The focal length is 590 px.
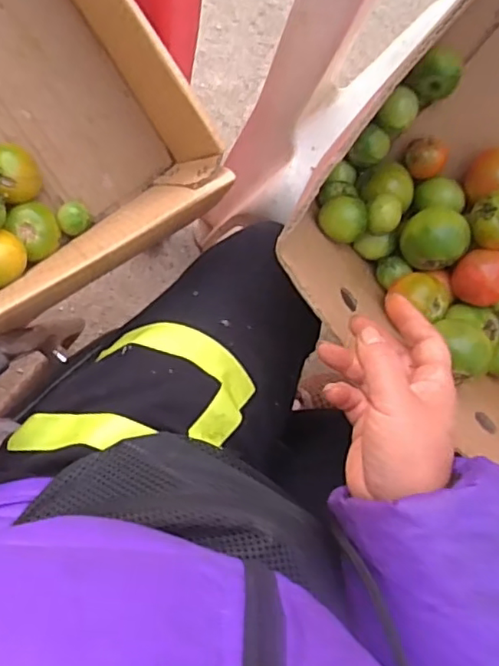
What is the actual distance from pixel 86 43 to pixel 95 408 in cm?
32.8

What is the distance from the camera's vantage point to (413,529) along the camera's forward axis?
0.31m

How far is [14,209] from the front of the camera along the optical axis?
0.51m

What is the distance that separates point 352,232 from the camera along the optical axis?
0.52m

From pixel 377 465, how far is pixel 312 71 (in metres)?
0.35

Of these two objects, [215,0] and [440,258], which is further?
[215,0]

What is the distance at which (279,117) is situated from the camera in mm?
596

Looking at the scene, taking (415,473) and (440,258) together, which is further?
(440,258)

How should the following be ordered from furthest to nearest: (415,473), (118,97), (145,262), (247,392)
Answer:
(145,262)
(118,97)
(247,392)
(415,473)

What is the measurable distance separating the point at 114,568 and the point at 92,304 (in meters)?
0.82

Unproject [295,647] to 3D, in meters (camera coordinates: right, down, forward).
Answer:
(0.016, 0.106, 0.200)

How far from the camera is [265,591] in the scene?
228 mm

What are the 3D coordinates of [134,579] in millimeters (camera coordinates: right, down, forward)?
(-40, 85, 202)

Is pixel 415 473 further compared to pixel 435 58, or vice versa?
pixel 435 58

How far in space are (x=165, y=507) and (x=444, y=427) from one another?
0.539ft

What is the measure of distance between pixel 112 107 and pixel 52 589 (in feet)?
1.57

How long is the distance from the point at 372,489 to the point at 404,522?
36 millimetres

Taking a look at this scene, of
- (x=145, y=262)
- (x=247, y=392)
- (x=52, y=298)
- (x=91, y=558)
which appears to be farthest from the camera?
(x=145, y=262)

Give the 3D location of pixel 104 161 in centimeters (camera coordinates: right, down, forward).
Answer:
(-13.9, -16.4, 56.6)

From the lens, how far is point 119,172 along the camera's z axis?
1.870 ft

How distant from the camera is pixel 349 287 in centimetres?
51.6

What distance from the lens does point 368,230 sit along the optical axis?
540 mm

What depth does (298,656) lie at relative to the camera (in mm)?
196
